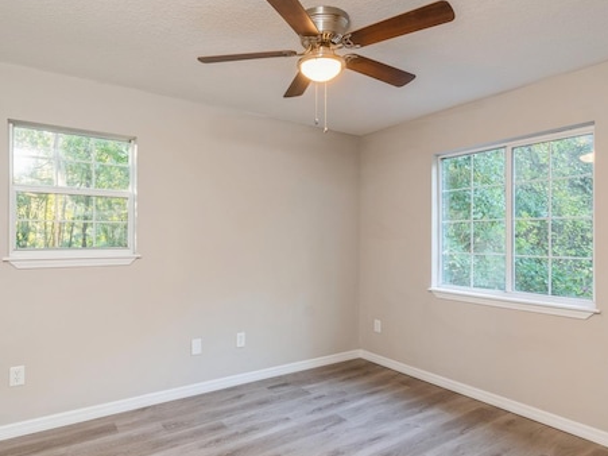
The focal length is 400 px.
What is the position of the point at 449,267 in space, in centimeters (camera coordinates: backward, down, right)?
(-381, 37, 134)

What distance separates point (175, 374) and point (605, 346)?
3065 mm

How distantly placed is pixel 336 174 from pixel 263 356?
6.55 feet

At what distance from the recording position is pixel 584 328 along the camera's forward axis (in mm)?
2791

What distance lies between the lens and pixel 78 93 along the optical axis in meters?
2.80

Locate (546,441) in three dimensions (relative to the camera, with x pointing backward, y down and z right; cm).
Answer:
(-269, 140, 158)

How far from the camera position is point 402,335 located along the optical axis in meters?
4.00

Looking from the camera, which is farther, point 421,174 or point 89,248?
point 421,174

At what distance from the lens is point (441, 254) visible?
3837mm

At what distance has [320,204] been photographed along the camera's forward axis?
416 cm

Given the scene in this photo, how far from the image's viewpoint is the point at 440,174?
3.84 m

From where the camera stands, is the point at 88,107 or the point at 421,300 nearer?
the point at 88,107

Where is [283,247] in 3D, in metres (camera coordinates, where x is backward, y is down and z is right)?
(-3.89, 0.19, -0.20)

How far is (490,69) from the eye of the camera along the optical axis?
280 centimetres

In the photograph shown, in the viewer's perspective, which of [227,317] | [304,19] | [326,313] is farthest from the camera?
[326,313]

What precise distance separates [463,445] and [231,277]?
213cm

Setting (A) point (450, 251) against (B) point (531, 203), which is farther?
(A) point (450, 251)

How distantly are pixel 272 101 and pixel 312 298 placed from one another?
194 cm

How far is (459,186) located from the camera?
12.3ft

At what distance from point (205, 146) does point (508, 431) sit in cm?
312

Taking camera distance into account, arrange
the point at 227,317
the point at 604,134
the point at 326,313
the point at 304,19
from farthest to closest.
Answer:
the point at 326,313 > the point at 227,317 > the point at 604,134 > the point at 304,19

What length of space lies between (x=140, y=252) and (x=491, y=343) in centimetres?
287

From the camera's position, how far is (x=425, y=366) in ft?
12.4
